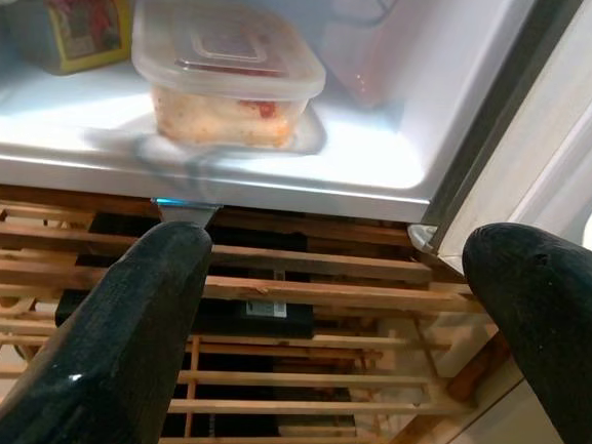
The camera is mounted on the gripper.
Measured in 3D, the distance from the fridge floor at [373, 163] to the spot at pixel [3, 82] is 0.295 m.
Looking through the camera, the fridge floor at [373, 163] is about 0.333 m away.
The range from the camera to the spot at pixel [15, 137] is 0.273 m.
Straight-line distance, the spot at pixel [265, 291] to the spot at pixel [550, 193]: 0.174 m.
